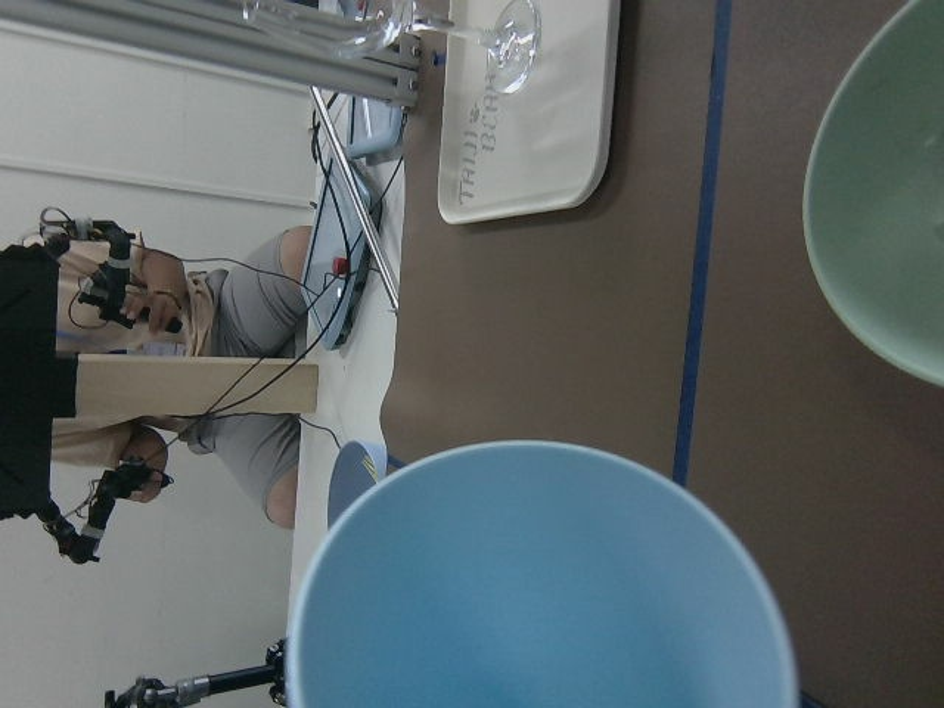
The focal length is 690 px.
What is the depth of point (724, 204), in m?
0.353
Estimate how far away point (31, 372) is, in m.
1.063
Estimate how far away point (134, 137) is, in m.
2.269
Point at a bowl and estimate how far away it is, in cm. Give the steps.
Location: (873, 195)
Opposite edges: (873, 39), (873, 350)
Size in pixels = 350 - 39 = 311 px
Physical size ~ 10.5 cm
Distance from the camera = focal length * physical size / size in pixels = 690 * 10.5 / 311 = 23.3 cm
